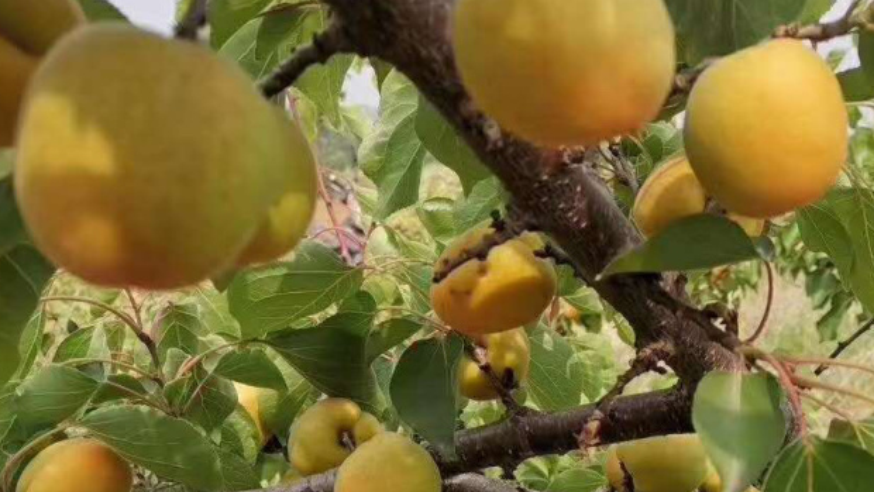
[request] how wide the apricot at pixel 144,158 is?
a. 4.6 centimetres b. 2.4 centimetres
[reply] a. 4.6 centimetres
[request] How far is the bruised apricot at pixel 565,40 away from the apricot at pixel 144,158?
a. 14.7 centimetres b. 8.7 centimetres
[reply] b. 8.7 centimetres
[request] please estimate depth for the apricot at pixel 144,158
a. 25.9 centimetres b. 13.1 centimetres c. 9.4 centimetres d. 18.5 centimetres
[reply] a. 25.9 centimetres
